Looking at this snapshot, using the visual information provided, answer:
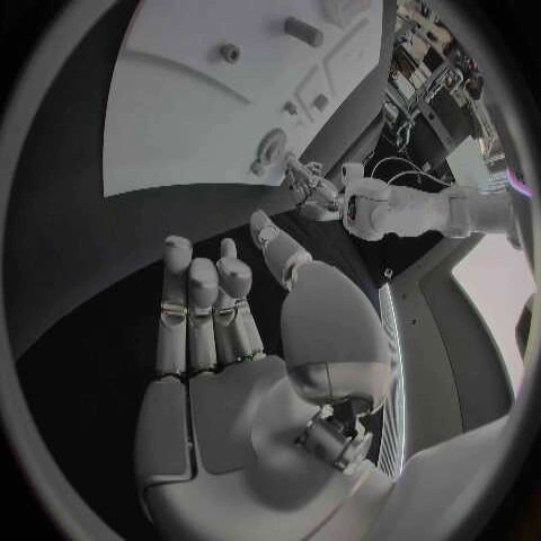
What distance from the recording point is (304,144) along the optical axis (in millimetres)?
319

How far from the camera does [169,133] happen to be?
0.107 meters

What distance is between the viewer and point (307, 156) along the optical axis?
0.384 metres

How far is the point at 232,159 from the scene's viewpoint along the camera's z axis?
0.204 metres

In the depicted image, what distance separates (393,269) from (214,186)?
4124mm

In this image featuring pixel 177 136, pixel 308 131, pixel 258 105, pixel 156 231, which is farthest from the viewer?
pixel 308 131

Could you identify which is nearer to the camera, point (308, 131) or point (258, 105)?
point (258, 105)

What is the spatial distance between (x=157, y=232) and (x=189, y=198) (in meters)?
0.066

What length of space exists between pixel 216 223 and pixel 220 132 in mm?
191

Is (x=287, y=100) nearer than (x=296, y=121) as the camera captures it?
Yes

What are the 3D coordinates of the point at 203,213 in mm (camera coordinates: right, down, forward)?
(-114, -83, 259)

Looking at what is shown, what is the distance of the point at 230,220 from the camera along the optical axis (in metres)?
0.367

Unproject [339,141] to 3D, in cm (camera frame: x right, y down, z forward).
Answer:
(28.3, -39.5, 46.4)

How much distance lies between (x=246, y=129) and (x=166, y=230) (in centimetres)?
17.1

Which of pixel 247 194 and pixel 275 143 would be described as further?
pixel 247 194

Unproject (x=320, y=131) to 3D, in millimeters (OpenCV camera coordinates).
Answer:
(140, -284, 313)

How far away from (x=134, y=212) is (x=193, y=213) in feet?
0.347

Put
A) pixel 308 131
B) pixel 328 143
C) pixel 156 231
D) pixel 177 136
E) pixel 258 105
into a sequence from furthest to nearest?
pixel 328 143
pixel 308 131
pixel 156 231
pixel 258 105
pixel 177 136

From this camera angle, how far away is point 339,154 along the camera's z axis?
2.010ft

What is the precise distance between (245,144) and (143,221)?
6.59 inches

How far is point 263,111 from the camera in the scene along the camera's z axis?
0.163m

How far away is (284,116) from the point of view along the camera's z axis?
0.646 feet

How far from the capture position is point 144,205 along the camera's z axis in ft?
0.477
